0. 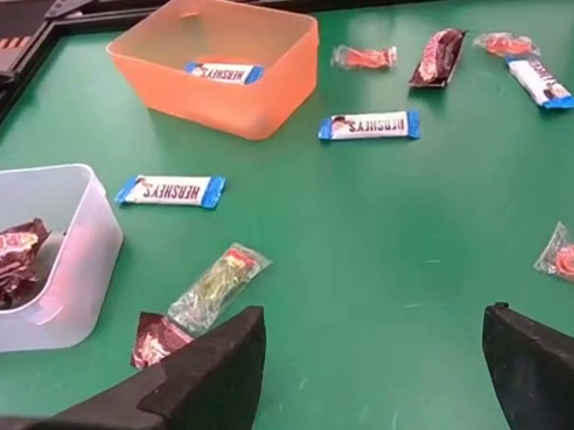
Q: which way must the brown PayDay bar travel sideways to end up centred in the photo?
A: right
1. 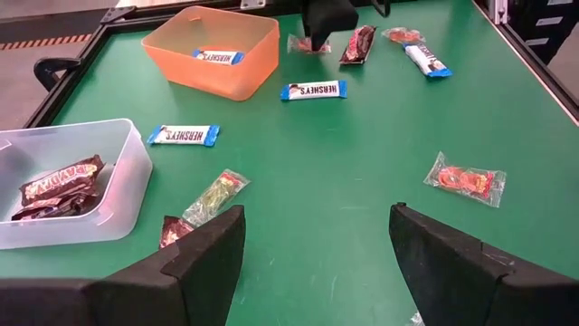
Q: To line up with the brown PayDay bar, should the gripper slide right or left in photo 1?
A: left
